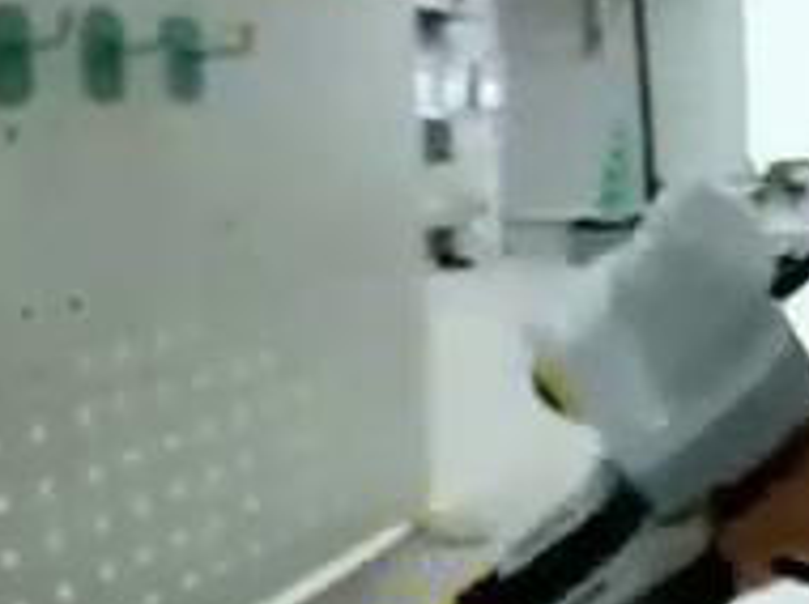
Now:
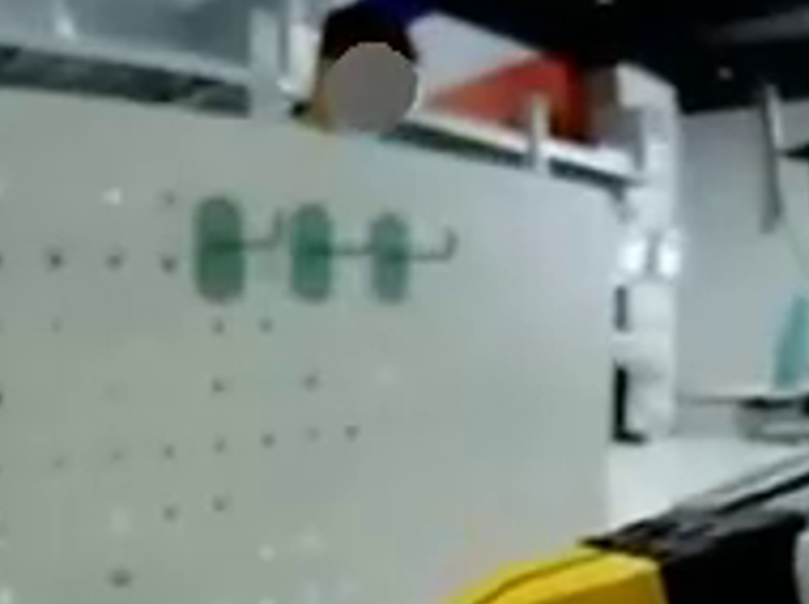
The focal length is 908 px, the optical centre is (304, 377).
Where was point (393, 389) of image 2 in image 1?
[199, 190]
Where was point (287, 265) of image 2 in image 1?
[78, 64]
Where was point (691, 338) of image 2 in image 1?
[515, 165]
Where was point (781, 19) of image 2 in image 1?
out of view
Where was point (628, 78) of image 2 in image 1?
out of view
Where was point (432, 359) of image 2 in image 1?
[237, 160]
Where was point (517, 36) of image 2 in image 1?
out of view
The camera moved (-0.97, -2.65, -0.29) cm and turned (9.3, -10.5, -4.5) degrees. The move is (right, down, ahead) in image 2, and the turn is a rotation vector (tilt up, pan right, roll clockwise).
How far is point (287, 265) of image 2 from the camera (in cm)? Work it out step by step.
Match in image 1: (78, 64)
Lens distortion: too large to triangulate
Depth by eye: about 40.7 cm
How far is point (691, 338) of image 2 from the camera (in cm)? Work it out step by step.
Match in image 1: (515, 165)
Lens distortion: too large to triangulate
Depth by eye: about 477.7 cm
